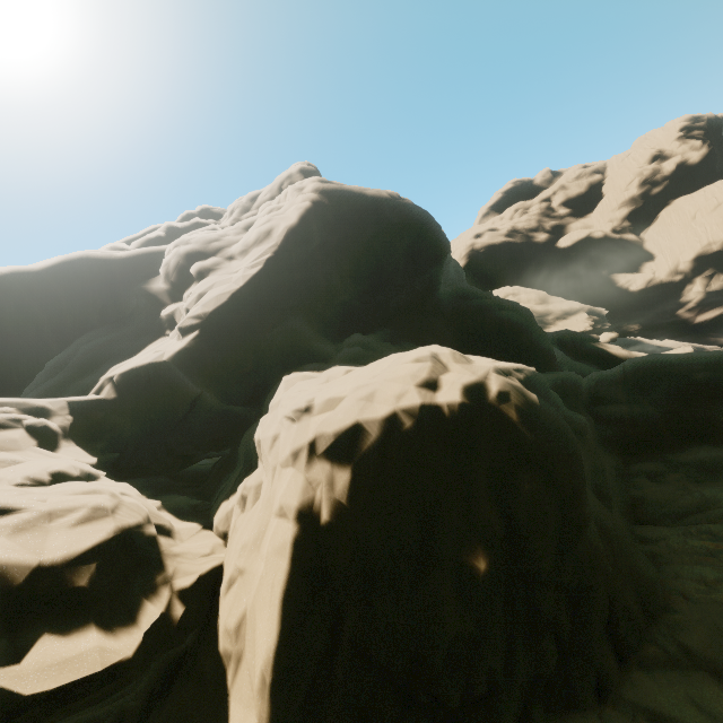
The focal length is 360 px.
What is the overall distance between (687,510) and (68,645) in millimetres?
15438

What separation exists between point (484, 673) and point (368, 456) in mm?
4293

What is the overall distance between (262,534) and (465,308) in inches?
810

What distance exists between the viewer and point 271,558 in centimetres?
742

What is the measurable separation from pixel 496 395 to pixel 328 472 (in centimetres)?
464

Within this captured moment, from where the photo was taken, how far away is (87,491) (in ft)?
26.8

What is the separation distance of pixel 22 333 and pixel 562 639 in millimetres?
34080

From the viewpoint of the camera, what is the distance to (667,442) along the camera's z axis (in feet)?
48.6

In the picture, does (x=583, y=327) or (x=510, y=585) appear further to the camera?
(x=583, y=327)

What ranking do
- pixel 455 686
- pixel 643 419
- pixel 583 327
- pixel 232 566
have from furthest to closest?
pixel 583 327, pixel 643 419, pixel 232 566, pixel 455 686

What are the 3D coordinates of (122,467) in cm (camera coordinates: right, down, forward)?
(-908, 401, 1373)

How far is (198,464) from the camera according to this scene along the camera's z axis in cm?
1677

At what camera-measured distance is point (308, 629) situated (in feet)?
21.8

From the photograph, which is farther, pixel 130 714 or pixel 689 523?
pixel 689 523

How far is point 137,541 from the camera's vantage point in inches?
316

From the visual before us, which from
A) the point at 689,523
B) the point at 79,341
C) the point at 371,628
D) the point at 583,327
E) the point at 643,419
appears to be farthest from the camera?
the point at 583,327

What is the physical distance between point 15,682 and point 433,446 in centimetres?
762

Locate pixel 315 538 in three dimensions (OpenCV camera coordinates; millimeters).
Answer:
(-950, 3672, 7508)

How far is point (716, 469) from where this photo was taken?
1227 centimetres

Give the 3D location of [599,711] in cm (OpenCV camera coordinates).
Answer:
(414, 609, 630)

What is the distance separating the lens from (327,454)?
8797 mm

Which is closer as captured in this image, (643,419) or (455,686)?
(455,686)

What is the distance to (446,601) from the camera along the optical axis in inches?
258
